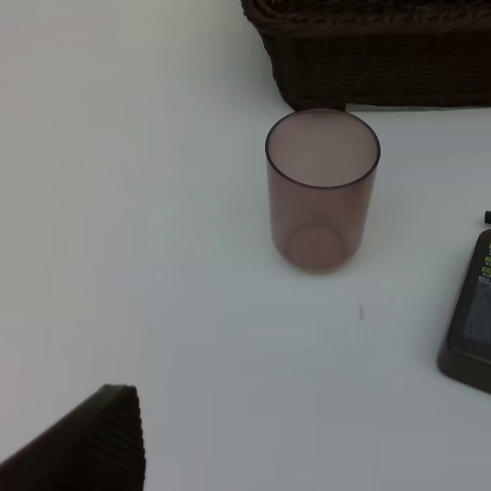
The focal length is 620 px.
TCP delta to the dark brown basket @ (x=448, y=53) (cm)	right by 9.6, up by 2.7, forward by 39.4
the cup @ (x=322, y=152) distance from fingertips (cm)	30.5
